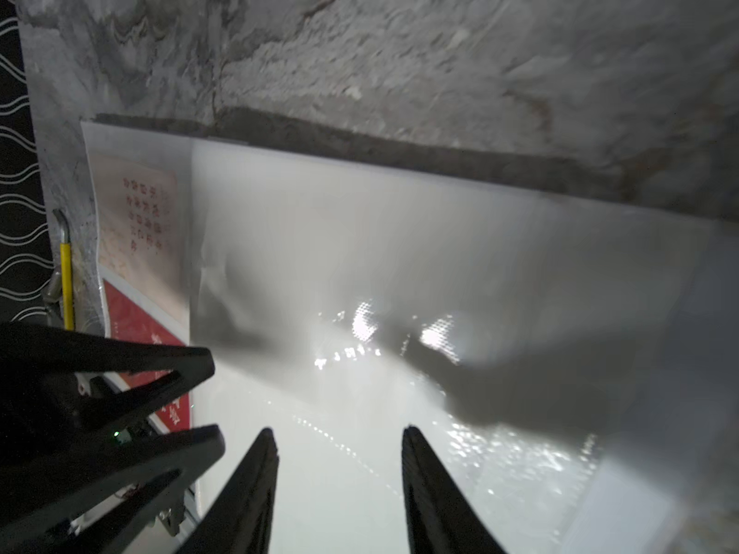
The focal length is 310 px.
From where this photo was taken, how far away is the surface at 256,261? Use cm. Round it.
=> Looks like 14 centimetres.
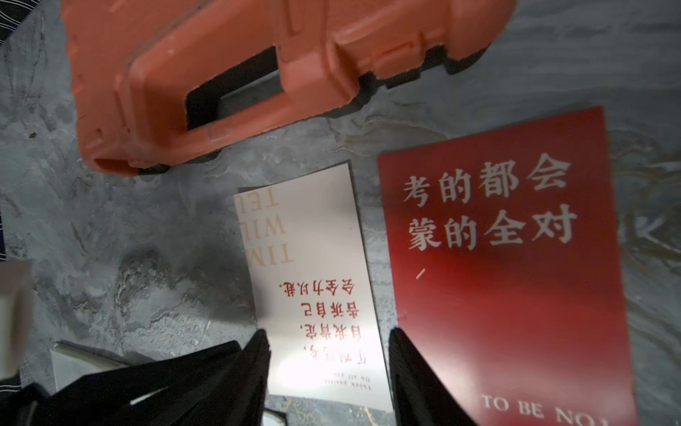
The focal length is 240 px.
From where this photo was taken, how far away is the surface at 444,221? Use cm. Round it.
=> Looks like 13 centimetres.
